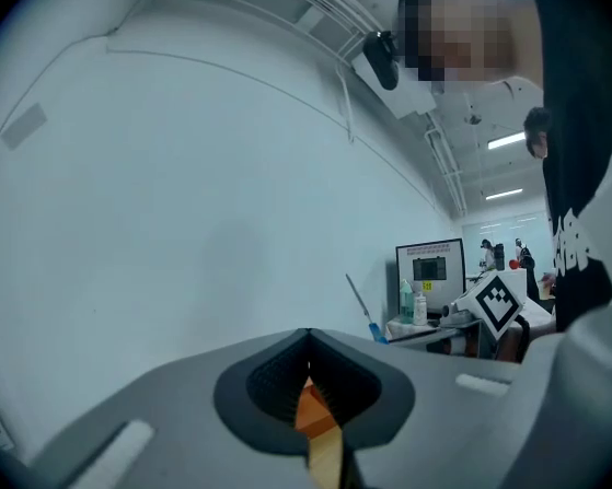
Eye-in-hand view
| 3D dist the surface at (261, 239) to the monitor at (430, 275) | 99.1 centimeters |
| range to the surface at (198, 312) | 44.2 centimeters |
| estimated depth of the monitor at (430, 275) | 86.6 centimeters |
